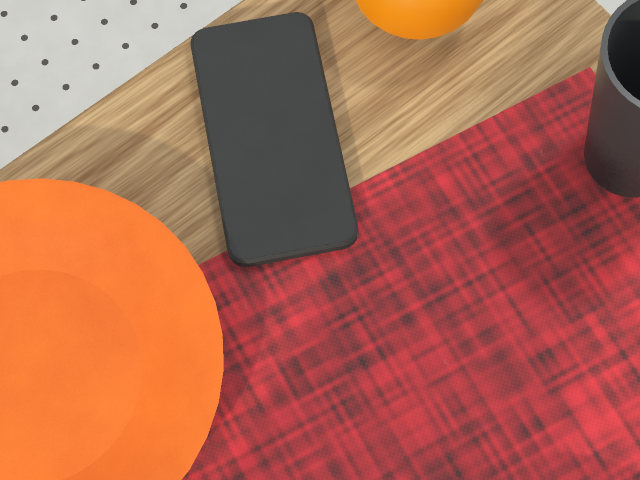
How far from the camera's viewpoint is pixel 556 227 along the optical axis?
701 millimetres

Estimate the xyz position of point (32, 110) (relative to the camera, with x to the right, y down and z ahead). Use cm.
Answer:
(-35.1, -15.8, 162.4)

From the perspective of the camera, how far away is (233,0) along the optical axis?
1678 mm

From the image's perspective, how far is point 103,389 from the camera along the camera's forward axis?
66.8cm

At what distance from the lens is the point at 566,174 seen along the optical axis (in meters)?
0.71

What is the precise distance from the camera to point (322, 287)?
690 mm

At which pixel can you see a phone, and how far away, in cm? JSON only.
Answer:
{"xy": [273, 140], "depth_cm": 71.4}

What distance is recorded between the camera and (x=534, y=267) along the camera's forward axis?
2.272 ft

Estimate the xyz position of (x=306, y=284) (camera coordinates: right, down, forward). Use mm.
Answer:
(-7, 23, 691)

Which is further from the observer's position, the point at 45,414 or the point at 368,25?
the point at 368,25

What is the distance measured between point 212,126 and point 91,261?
0.10 meters

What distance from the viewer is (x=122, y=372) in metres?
0.67

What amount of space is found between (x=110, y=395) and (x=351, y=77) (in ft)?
0.72

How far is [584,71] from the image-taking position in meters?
0.74

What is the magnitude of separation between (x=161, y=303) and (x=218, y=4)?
3.456ft

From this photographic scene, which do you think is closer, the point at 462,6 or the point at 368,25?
the point at 462,6

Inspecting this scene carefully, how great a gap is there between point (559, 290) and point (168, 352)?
0.20m

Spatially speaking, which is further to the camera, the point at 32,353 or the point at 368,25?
the point at 368,25
